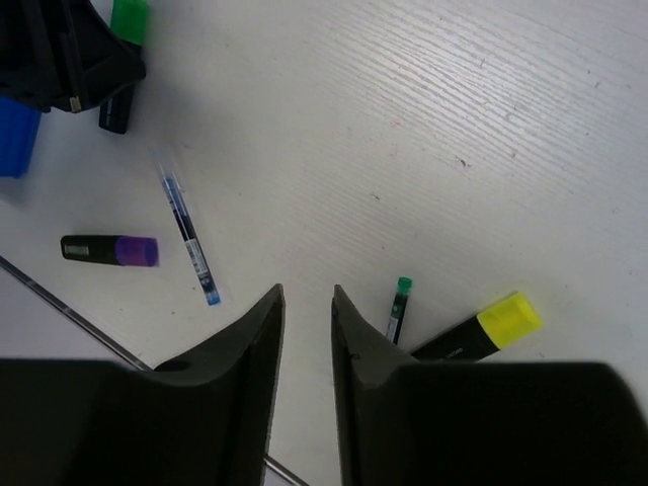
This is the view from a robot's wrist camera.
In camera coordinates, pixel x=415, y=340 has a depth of 289 millimetres.
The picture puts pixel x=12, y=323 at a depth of 428 millimetres.
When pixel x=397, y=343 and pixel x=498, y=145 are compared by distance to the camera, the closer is pixel x=498, y=145.
